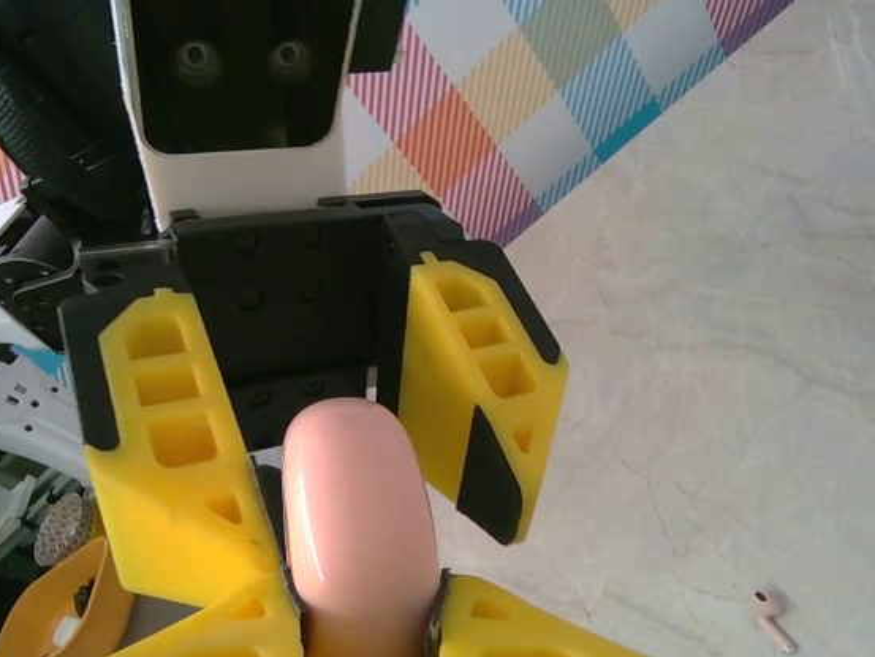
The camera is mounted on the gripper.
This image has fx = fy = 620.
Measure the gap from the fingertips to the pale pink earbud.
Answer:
The pale pink earbud is 33.2 cm away.
